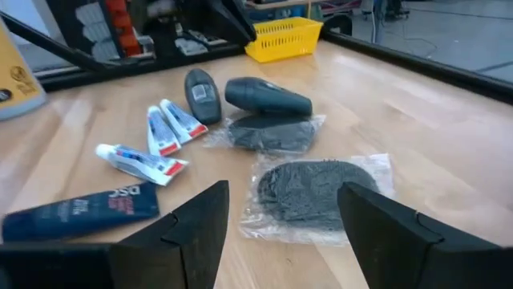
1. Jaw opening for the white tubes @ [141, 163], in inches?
1.0 in.
